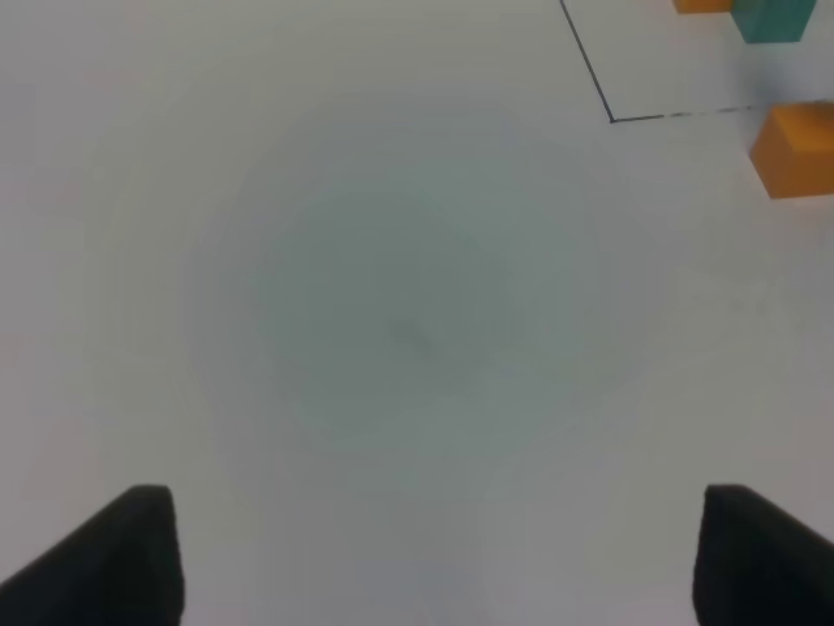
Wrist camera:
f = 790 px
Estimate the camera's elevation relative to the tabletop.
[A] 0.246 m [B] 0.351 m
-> [B] 0.351 m
